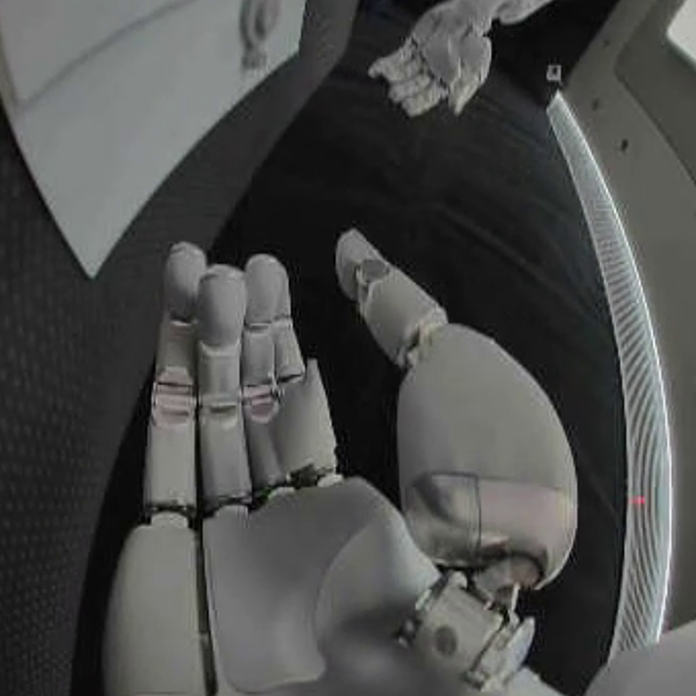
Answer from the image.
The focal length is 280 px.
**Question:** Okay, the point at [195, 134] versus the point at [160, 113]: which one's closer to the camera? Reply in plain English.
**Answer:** It's the point at [160, 113].

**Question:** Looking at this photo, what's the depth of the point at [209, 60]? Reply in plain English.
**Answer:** Looks like 155 millimeters.

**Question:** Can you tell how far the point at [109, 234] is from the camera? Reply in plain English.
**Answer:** Somewhere near 140 millimeters.

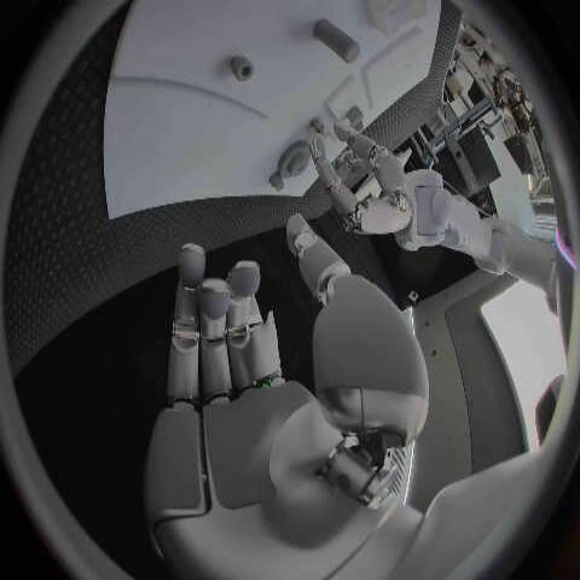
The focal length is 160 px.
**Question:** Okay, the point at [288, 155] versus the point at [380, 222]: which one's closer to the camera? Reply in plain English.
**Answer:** It's the point at [380, 222].

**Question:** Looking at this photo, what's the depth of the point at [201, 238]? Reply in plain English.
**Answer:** Looks like 254 millimeters.

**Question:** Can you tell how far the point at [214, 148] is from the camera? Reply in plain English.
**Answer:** Somewhere near 129 millimeters.

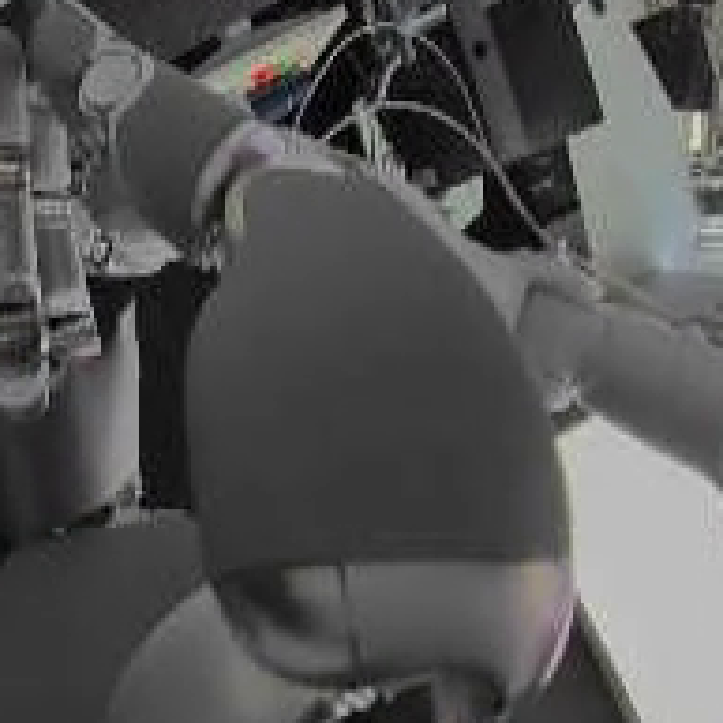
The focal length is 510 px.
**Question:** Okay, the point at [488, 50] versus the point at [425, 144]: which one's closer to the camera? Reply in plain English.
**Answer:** It's the point at [488, 50].

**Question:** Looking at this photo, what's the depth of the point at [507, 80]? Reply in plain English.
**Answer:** Looks like 1127 millimeters.

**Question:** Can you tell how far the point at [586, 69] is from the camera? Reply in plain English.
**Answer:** Somewhere near 1166 millimeters.

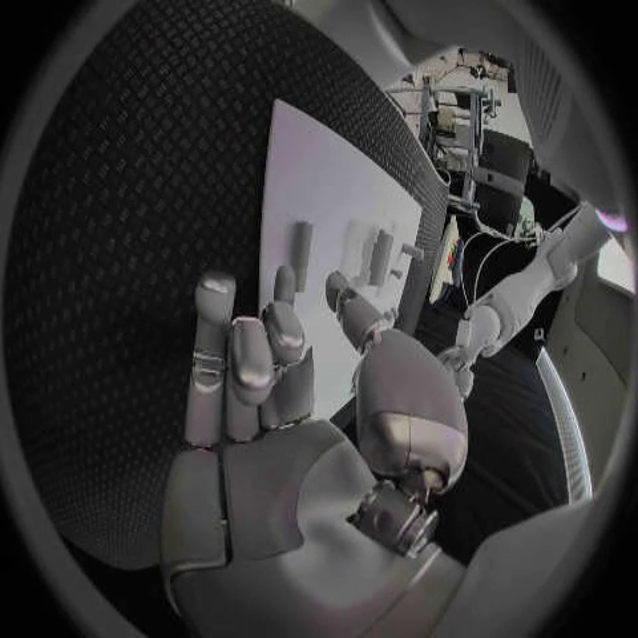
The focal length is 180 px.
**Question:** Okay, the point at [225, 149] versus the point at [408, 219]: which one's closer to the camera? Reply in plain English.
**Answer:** It's the point at [225, 149].

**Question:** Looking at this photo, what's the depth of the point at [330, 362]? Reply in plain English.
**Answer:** Looks like 267 millimeters.

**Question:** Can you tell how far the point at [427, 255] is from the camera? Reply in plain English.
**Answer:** Somewhere near 497 millimeters.

